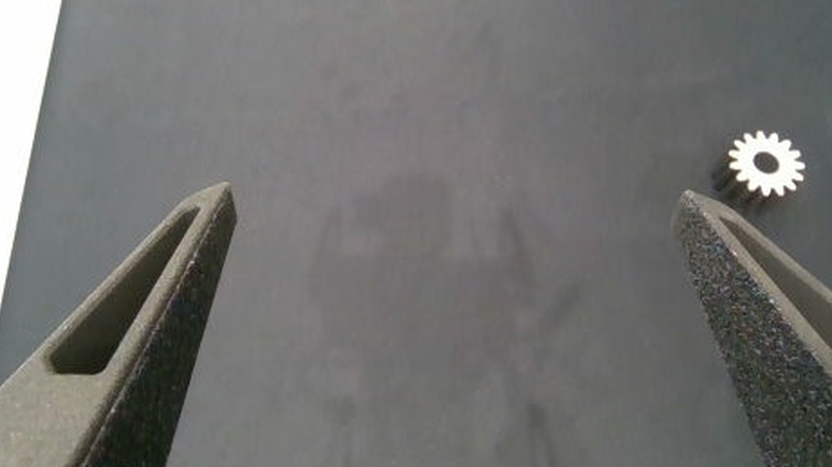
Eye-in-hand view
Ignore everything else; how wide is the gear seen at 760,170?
2 inches

